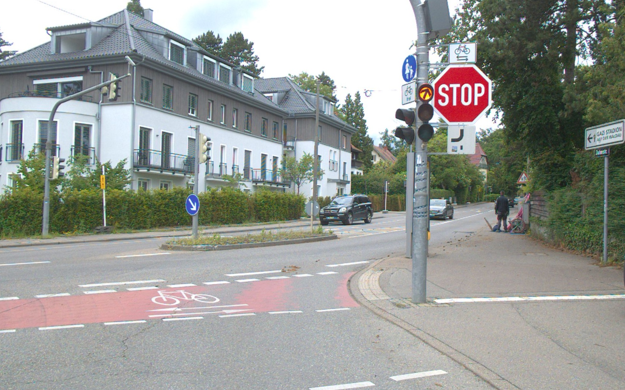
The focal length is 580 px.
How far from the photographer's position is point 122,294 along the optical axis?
362 inches

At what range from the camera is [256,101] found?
158ft

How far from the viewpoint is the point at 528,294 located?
9.54m

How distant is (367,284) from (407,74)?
152 inches

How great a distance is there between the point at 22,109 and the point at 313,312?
3236 centimetres

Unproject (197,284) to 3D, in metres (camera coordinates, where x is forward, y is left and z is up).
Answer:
(10.29, 2.04, -1.52)

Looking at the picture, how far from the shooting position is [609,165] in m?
14.1

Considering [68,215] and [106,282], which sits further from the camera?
[68,215]

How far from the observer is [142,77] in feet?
120

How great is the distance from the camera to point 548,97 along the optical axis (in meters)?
18.1

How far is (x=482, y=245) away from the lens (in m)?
18.4

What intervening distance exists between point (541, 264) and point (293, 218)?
27.4 metres

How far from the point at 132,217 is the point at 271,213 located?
10641mm

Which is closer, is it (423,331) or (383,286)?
(423,331)

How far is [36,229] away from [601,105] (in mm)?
22346

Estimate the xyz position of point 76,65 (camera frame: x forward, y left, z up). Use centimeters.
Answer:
(3691, 1493, 782)

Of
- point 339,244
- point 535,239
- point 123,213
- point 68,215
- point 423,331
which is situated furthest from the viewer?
point 123,213

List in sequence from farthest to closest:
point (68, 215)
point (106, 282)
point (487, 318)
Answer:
point (68, 215), point (106, 282), point (487, 318)

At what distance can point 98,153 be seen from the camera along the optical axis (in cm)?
3618

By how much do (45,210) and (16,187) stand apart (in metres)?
7.58

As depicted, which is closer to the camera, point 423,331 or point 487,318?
point 423,331

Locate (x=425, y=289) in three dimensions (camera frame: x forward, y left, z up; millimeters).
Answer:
(9872, -1932, -1537)

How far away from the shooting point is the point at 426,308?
8451mm
